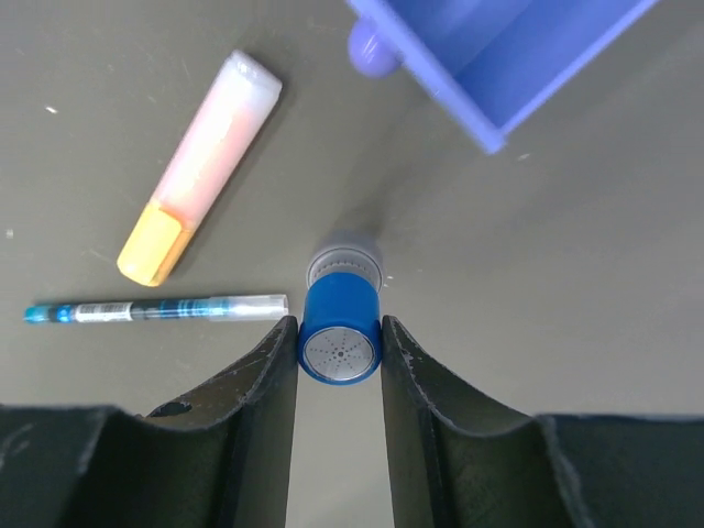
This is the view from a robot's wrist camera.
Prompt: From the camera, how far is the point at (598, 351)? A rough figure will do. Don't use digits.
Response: Twenty-four centimetres

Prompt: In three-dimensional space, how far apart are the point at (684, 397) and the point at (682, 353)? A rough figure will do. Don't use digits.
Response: Four centimetres

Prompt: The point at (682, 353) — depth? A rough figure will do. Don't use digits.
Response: Twenty-four centimetres

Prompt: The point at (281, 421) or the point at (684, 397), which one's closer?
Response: The point at (281, 421)

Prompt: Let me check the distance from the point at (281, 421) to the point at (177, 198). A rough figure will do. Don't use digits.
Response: Twelve centimetres

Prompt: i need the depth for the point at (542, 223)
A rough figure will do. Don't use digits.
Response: Twenty centimetres

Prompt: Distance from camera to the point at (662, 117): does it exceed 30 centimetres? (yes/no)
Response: No

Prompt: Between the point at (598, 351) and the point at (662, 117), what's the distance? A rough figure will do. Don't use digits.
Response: Thirteen centimetres

